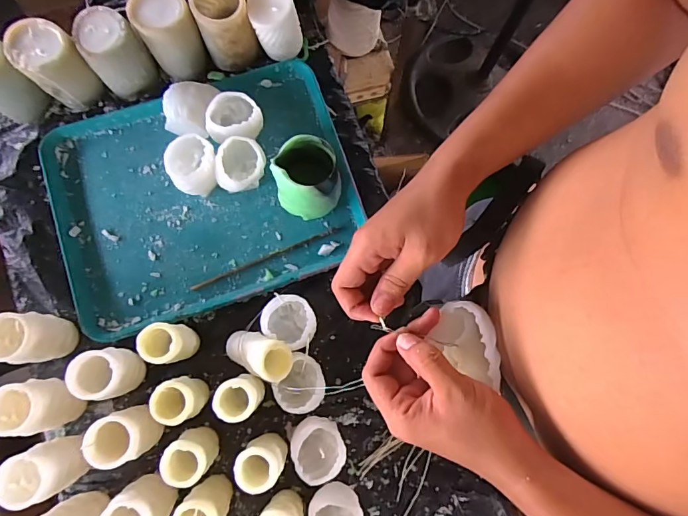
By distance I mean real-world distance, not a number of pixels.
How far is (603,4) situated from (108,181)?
0.655 meters

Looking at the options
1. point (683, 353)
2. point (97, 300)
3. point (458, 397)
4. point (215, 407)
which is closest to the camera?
point (683, 353)

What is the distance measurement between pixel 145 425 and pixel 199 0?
60.2 cm

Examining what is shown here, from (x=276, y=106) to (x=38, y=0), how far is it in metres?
0.979

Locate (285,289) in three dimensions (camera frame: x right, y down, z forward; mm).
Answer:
(-86, 47, 626)

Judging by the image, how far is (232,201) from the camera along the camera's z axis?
0.650 m

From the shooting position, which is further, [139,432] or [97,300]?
[97,300]

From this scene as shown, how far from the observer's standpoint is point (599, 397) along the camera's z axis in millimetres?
266

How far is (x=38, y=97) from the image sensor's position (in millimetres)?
648

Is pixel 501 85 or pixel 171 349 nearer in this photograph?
pixel 501 85

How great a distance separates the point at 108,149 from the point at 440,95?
3.433ft

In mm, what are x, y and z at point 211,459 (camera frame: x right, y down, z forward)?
(-178, 269, 568)

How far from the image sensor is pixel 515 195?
39.5 centimetres

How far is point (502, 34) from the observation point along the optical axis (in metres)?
1.133

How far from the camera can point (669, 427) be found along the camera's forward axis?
23.7 centimetres

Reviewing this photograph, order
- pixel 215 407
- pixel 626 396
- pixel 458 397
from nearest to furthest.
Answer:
pixel 626 396 → pixel 458 397 → pixel 215 407

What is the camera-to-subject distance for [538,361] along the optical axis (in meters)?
0.305

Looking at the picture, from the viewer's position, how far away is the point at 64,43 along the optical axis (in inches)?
22.68

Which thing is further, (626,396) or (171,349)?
(171,349)

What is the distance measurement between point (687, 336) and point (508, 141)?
186 millimetres

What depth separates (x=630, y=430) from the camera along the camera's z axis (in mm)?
256

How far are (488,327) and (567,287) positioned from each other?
72mm

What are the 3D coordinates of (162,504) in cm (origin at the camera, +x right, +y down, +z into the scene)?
(-21.9, 29.7, 51.2)
